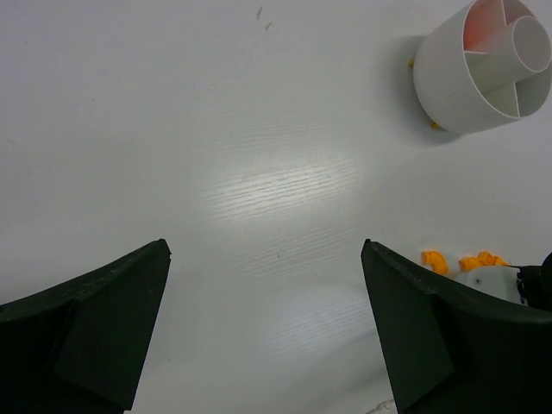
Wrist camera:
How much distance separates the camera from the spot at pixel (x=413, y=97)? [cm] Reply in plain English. Along the camera's viewing axis, the spot at pixel (x=413, y=97) is 44.6 cm out.
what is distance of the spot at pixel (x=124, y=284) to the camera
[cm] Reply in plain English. Relative to the camera, the spot at pixel (x=124, y=284) sits at a depth of 10.8 cm.
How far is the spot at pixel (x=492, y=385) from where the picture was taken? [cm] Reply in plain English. The spot at pixel (x=492, y=385) appears at a camera distance of 6.4 cm.
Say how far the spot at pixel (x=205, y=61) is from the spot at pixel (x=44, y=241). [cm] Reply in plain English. The segment joining the spot at pixel (x=205, y=61) and the spot at pixel (x=44, y=241) has a length of 23.1 cm.
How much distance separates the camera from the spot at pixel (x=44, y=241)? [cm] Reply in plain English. From the lens, the spot at pixel (x=44, y=241) is about 29.0 cm away.
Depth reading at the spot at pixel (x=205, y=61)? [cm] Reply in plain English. In camera coordinates, the spot at pixel (x=205, y=61) has a depth of 35.2 cm.
